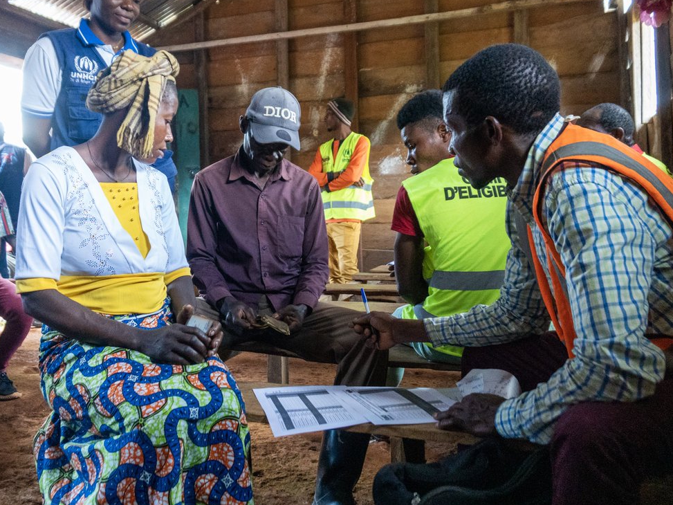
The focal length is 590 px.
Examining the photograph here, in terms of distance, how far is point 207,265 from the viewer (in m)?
2.64

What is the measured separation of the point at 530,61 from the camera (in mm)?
1421

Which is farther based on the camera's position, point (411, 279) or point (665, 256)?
point (411, 279)

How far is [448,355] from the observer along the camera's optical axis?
2.31 metres

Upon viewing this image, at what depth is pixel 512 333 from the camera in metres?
1.81

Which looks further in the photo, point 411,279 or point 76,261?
point 411,279

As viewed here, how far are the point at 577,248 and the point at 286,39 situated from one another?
25.6 ft

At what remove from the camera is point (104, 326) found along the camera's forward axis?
5.28 feet

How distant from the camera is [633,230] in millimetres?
1164

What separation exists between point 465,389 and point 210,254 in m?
1.47

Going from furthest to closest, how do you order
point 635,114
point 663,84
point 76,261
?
point 635,114
point 663,84
point 76,261

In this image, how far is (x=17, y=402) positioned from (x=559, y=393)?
3481mm

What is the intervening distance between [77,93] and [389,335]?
1.83 meters

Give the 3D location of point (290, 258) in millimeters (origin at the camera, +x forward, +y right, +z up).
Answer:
(2775, -216, -27)

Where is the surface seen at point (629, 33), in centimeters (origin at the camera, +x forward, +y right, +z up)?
(645, 315, 237)

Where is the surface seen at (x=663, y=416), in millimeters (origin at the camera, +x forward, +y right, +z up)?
(1183, 631, -316)

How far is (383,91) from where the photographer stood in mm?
8028

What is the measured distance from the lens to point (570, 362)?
1.22m

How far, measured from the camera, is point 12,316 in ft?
12.5

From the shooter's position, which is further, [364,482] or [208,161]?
[208,161]

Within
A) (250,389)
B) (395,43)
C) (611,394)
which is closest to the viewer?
(611,394)

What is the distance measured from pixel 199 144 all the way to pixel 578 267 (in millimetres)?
8127

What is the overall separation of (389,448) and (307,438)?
425 mm
